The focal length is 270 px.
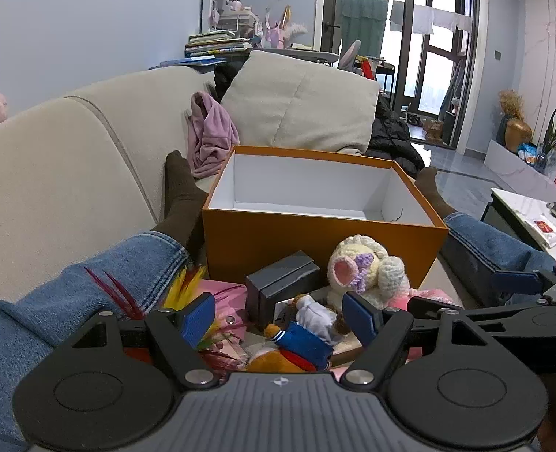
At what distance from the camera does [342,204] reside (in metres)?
0.477

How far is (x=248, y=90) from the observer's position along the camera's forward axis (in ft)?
2.188

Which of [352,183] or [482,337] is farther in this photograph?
[352,183]

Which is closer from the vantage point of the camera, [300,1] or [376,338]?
[376,338]

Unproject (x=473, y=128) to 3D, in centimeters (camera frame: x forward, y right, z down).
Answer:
(237.7, 220.8, -112.7)

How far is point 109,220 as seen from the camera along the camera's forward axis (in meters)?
0.373

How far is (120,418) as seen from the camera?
1.53 inches

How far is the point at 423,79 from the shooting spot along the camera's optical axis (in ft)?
8.320

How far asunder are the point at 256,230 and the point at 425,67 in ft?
10.924

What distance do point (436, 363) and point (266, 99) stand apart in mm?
715

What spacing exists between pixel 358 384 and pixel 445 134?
11.365 feet

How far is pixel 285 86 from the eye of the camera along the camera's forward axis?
0.687 meters

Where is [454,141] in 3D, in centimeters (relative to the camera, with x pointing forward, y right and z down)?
(261.2, 206.8, -100.2)

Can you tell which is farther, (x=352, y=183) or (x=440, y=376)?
(x=352, y=183)

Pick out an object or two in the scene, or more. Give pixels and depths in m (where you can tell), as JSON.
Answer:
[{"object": "beige cushion", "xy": [301, 101], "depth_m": 0.683}, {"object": "open orange box", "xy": [315, 240], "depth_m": 0.298}, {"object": "crocheted white doll", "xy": [367, 273]}, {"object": "dark grey box", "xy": [282, 284]}]

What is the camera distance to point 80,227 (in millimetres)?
312

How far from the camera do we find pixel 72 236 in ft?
0.944

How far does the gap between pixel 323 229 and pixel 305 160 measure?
0.633 feet
